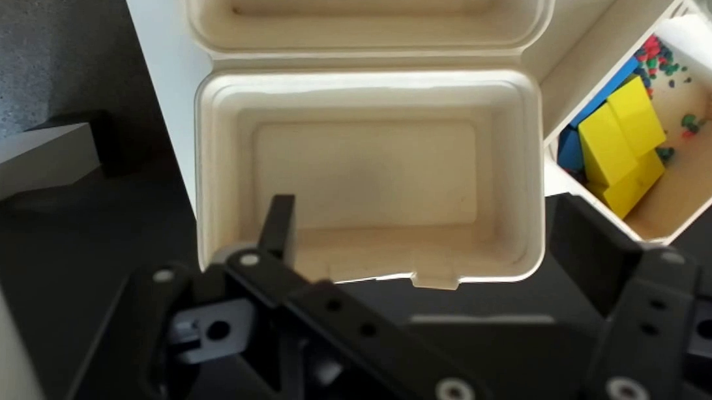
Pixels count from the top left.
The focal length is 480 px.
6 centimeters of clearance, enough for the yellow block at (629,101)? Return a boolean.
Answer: True
